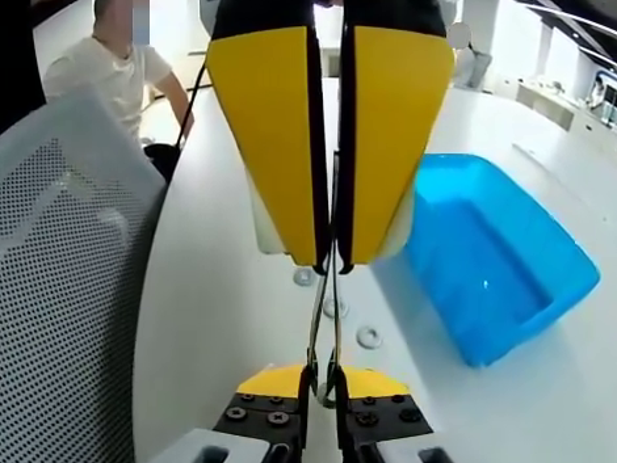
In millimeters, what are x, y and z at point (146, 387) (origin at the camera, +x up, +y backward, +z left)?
(-90, -125, 98)

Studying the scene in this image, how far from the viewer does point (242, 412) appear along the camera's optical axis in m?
0.07

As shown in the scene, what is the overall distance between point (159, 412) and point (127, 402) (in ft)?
0.18

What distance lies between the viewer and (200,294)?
17.8 centimetres

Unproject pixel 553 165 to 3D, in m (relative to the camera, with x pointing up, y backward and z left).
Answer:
(0.131, -0.359, -0.455)

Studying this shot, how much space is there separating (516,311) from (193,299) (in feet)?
0.76

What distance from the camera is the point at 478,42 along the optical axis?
2780 millimetres

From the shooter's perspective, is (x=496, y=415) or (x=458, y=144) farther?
(x=458, y=144)

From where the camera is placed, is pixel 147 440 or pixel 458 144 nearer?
pixel 147 440

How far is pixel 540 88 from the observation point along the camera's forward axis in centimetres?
190.8

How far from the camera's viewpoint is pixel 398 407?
0.226ft

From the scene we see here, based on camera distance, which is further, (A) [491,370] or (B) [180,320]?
(B) [180,320]

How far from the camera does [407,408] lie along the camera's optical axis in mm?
66

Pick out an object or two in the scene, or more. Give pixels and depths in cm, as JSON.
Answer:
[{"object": "table", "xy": [212, 316], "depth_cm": 16.5}]

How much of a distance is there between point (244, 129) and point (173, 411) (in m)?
0.15

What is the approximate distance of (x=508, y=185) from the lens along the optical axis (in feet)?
0.65

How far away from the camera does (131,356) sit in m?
0.17
